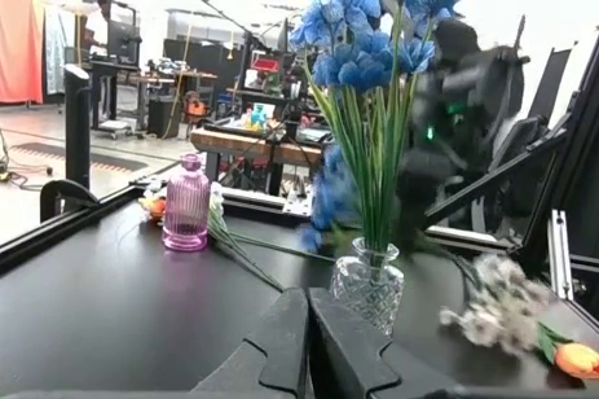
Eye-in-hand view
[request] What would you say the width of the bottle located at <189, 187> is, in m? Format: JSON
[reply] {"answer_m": 0.059}
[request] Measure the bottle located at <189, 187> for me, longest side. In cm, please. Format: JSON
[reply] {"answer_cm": 13.6}
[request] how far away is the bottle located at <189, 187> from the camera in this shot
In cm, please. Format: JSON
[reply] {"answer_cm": 57.7}
